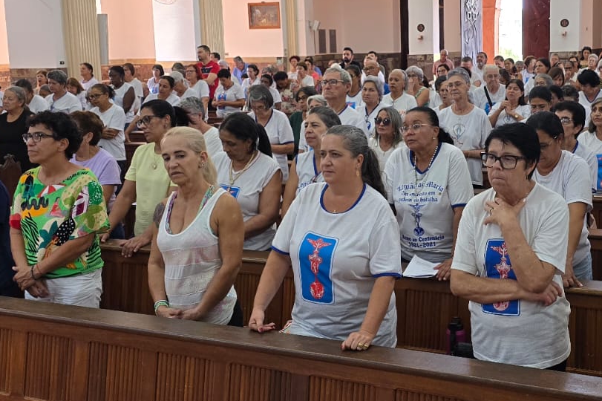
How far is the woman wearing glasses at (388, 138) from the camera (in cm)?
462.9
